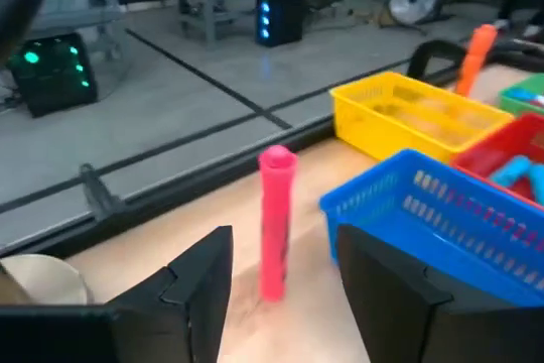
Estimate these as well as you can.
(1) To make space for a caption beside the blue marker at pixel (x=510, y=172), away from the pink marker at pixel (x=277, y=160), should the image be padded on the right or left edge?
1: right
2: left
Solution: 1
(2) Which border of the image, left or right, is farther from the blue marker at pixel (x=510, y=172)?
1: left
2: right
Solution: 1
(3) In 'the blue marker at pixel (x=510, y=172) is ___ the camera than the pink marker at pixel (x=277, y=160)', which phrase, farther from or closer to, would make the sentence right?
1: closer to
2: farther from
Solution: 2
